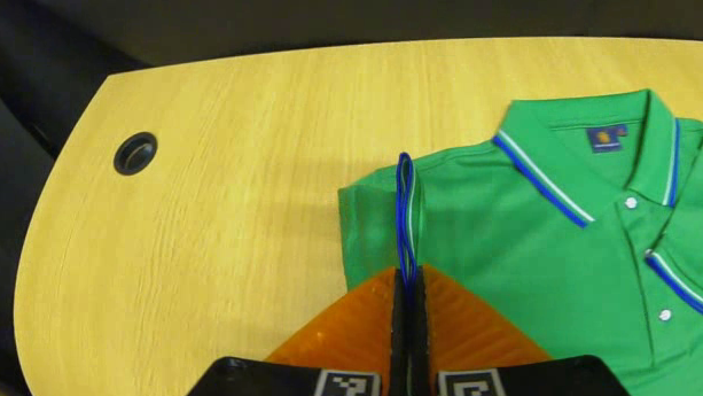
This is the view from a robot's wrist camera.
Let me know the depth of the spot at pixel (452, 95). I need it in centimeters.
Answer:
I'd estimate 29.7 cm.
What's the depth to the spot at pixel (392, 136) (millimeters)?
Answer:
Looks like 287 mm.
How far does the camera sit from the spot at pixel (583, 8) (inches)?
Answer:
The depth is 10.4 in.
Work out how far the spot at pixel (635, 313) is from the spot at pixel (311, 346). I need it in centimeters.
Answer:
roughly 20.4 cm
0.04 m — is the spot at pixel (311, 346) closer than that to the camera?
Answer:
No.
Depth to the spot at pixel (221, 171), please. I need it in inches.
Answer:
Its depth is about 11.6 in.
